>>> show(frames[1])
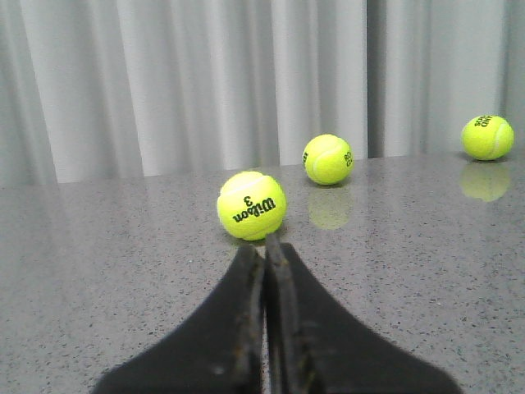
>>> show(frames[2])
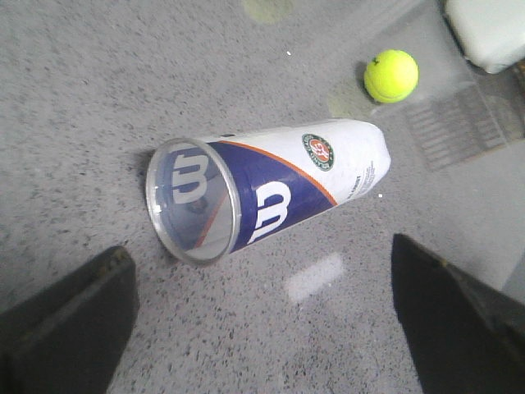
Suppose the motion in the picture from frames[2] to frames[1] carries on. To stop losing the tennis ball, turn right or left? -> left
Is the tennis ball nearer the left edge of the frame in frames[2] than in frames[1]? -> no
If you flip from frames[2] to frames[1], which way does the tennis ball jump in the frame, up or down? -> down
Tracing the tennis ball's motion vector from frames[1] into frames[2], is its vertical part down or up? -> up
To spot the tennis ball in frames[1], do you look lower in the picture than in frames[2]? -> yes
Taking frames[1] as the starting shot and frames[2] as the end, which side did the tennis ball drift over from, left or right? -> left
